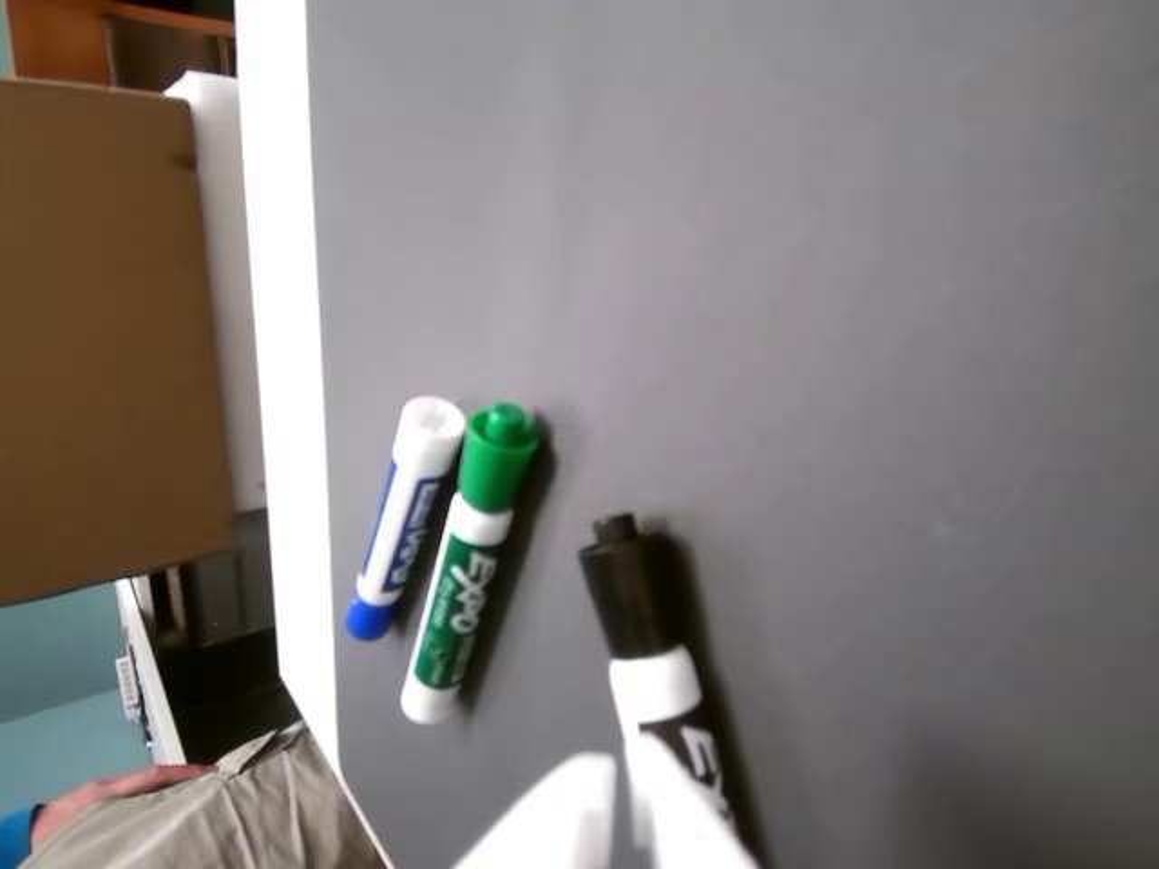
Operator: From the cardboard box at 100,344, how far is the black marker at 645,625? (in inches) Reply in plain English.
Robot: About 24.2 inches.
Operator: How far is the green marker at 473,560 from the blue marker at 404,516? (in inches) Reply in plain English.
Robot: Roughly 1.7 inches.
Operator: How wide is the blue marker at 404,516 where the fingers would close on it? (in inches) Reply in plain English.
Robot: Probably around 0.7 inches.
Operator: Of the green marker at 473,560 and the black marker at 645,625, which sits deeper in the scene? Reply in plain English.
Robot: The farther one is the green marker.
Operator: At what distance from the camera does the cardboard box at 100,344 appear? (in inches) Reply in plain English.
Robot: Roughly 21.4 inches from the viewpoint.
